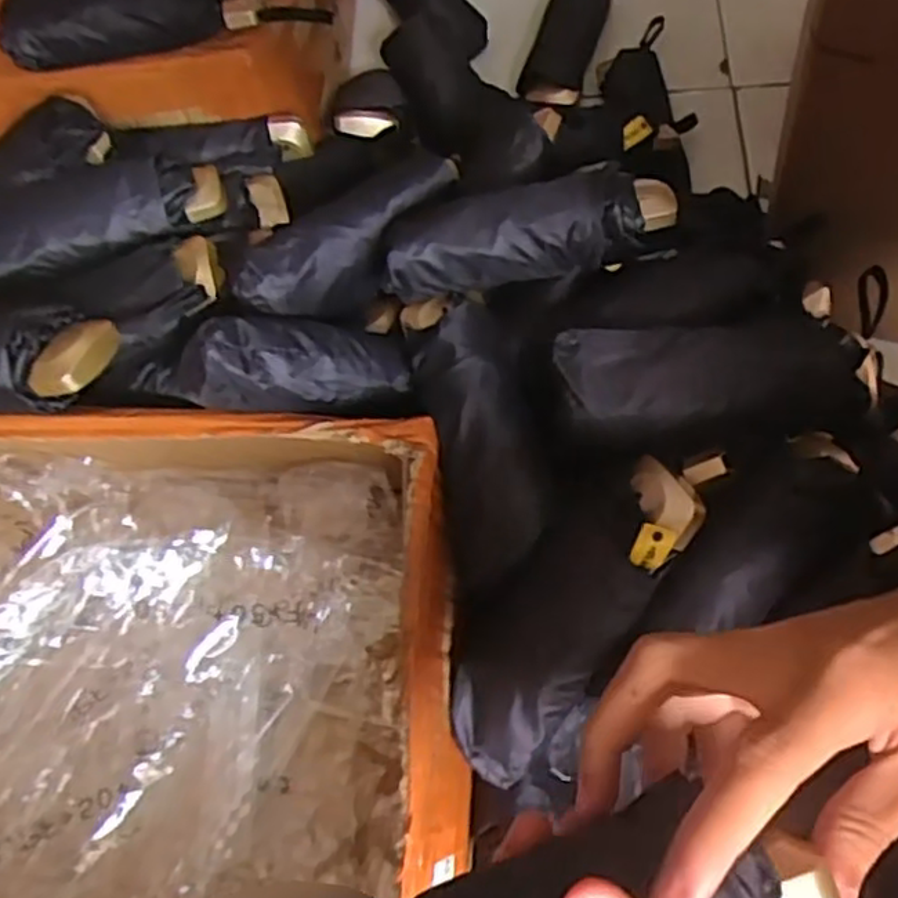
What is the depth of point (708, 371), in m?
0.405
